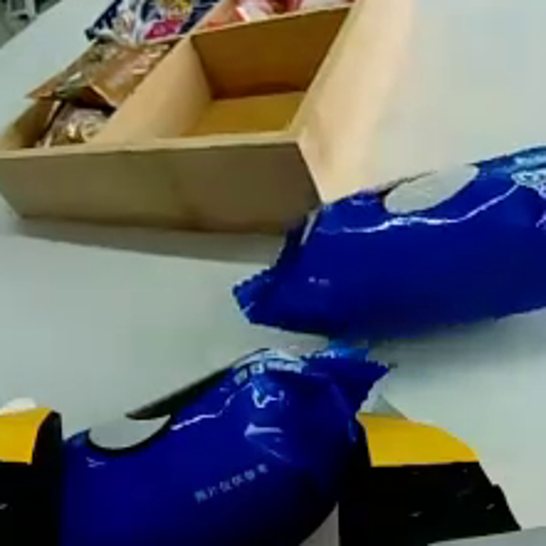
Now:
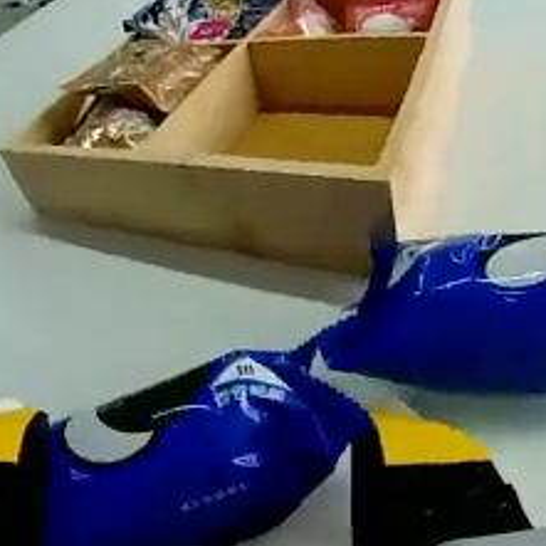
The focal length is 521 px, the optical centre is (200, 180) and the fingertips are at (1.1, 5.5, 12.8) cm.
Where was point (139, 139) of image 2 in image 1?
[93, 134]
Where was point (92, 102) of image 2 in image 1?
[58, 107]
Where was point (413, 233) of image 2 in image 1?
[341, 189]
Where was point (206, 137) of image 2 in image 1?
[153, 125]
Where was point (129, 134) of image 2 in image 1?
[86, 131]
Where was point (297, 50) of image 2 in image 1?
[236, 36]
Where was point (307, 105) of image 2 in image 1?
[254, 85]
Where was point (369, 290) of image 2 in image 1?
[286, 245]
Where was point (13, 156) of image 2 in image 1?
out of view
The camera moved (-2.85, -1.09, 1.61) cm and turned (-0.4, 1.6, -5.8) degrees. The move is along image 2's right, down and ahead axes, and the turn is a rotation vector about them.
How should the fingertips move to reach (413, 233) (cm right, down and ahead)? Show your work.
Same point in image 1: (341, 189)
Lens distortion: too large to triangulate
Depth ≈ 17.7 cm
Right of the camera ≈ 7.7 cm
Down from the camera ≈ 1.9 cm
From the fingertips = (right, down, depth) − fingertips = (7.7, 1.9, 17.7) − (1.1, 5.5, 12.8) = (6.6, -3.6, 4.9) cm
Is that point where the fingertips would close? no
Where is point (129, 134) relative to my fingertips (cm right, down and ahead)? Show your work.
Same point in image 1: (86, 131)
Lens distortion: small
Corrected for the turn = (86, 131) rotated by (0.4, -1.6, 5.8) degrees = (76, 115)
Disparity in x = 76 − 129 = -53 px
Pixels from centre = 76 − 200 = -124 px
Depth = (focal length × move right − pixels from centre × move ahead) / disparity = (521 × (-2.85) − (-124) × 1.61) / (-53) = (-1484.85 − (-199.64)) / (-53) = -1285.21 / (-53) = 24.2 cm
Right of the camera = (x − centre x) × depth / focal length = (129 − 200) × 24.2 / 521 = -3.3 cm
Down from the camera = (y − centre y) × depth / focal length = (134 − 180) × 24.2 / 521 = -2.1 cm
From the fingertips = (right, down, depth) − fingertips = (-3.3, -2.1, 24.2) − (1.1, 5.5, 12.8) = (-4.4, -7.6, 11.4) cm
Is that point where the fingertips would close? no
